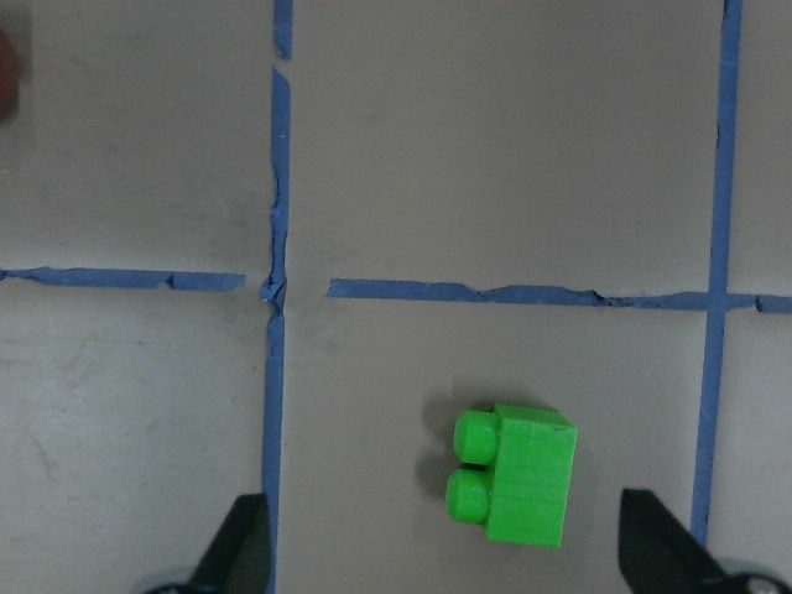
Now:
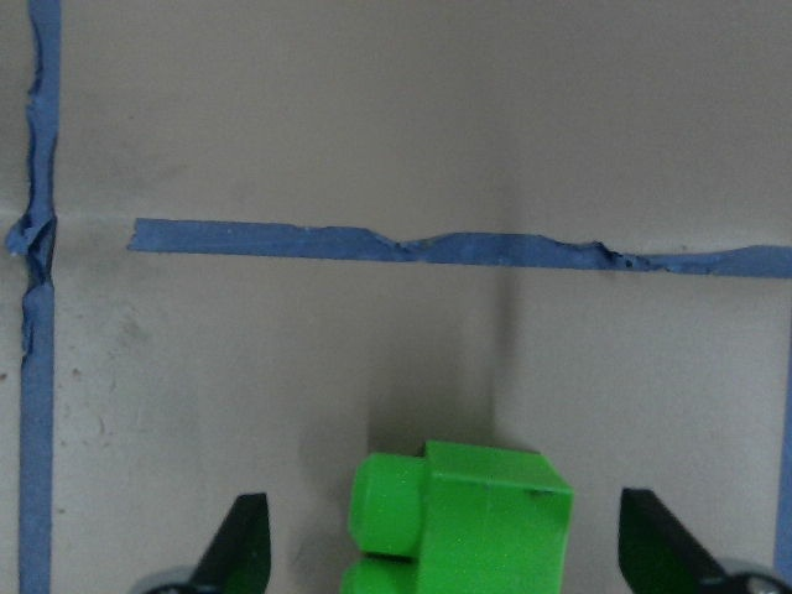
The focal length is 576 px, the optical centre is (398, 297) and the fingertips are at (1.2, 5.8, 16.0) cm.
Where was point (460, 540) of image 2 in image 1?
[517, 454]
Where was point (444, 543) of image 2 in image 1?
[509, 456]
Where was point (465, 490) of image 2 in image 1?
[520, 428]
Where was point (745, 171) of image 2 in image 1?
[679, 248]
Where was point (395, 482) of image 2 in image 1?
[482, 424]
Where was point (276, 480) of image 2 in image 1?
[408, 426]
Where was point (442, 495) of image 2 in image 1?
[507, 430]
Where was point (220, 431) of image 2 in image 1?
[377, 398]
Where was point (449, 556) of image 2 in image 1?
[512, 463]
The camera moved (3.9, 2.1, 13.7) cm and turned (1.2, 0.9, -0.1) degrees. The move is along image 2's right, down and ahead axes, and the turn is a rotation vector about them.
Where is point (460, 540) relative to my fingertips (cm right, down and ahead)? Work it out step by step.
Same point in image 1: (517, 454)
Lens distortion: small
Corrected for the turn = (517, 454) rotated by (-1.2, -0.9, 0.1) degrees = (508, 467)
Shift in y = 467 - 540 = -73 px
Pixels from centre = 467 - 297 = 170 px
Depth = (focal length * move down - pixels from centre * move ahead) / shift = (576 * 2.1 - 170 * 13.7) / (-73) = (1209.6 - 2329) / (-73) = -1119.4 / (-73) = 15.3 cm
Right of the camera = (x - centre x) * depth / focal length = (460 - 398) * 15.3 / 576 = 1.6 cm
Down from the camera = (y - centre y) * depth / focal length = (540 - 297) * 15.3 / 576 = 6.5 cm
Offset = (right, down, depth) - fingertips = (1.6, 6.5, 15.3) - (1.2, 5.8, 16.0) = (0.4, 0.7, -0.7) cm
Would closing now pinch that exact spot? yes
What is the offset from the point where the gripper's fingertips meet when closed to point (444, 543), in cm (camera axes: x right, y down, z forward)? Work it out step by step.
Same point in image 1: (509, 456)
Lens distortion: small
Corrected for the turn = (509, 456) rotated by (-1.2, -0.9, 0.1) degrees = (500, 469)
Shift in y = 469 - 543 = -74 px
Pixels from centre = 469 - 297 = 172 px
Depth = (focal length * move down - pixels from centre * move ahead) / shift = (576 * 2.1 - 172 * 13.7) / (-74) = (1209.6 - 2356.4) / (-74) = -1146.8 / (-74) = 15.5 cm
Right of the camera = (x - centre x) * depth / focal length = (444 - 398) * 15.5 / 576 = 1.2 cm
Down from the camera = (y - centre y) * depth / focal length = (543 - 297) * 15.5 / 576 = 6.6 cm
Offset = (right, down, depth) - fingertips = (1.2, 6.6, 15.5) - (1.2, 5.8, 16.0) = (0.0, 0.8, -0.5) cm
Would closing now pinch that exact spot? yes
